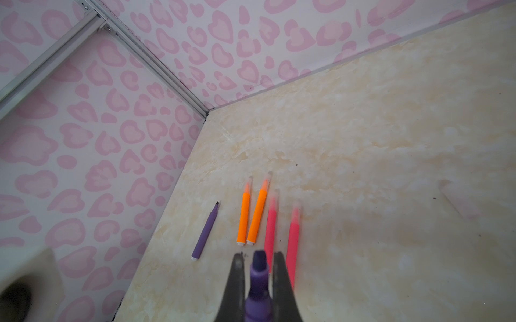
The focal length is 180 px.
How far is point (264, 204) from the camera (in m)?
0.359
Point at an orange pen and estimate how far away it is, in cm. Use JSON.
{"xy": [257, 216], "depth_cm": 34.2}
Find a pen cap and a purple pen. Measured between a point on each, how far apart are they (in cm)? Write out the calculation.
Pen cap: pixel (269, 175), depth ≈ 38.7 cm
Purple pen: pixel (208, 225), depth ≈ 40.6 cm
Difference in the image plane ≈ 17.3 cm
Depth difference = 40.6 - 38.7 = 1.9 cm
Distance = √(difference in the image plane² + depth difference²) = √(17.3² + 1.9²) = 17.4 cm
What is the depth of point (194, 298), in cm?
34.7
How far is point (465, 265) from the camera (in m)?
0.183
